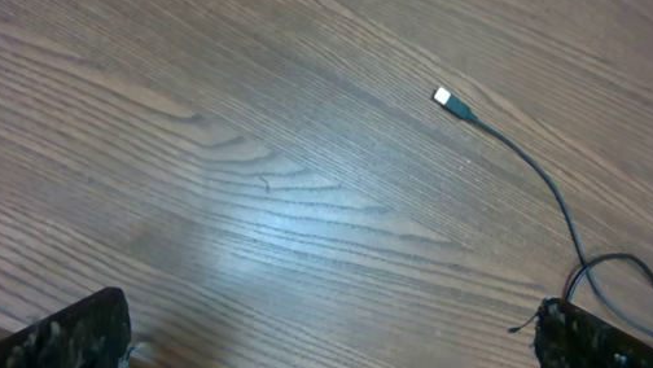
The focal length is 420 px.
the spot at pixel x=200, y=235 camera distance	33.1cm.
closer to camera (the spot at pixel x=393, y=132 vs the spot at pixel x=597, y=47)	The spot at pixel x=393, y=132.
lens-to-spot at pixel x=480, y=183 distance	40.7cm.
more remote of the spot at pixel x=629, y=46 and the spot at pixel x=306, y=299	The spot at pixel x=629, y=46.
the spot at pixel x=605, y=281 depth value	43.1cm.
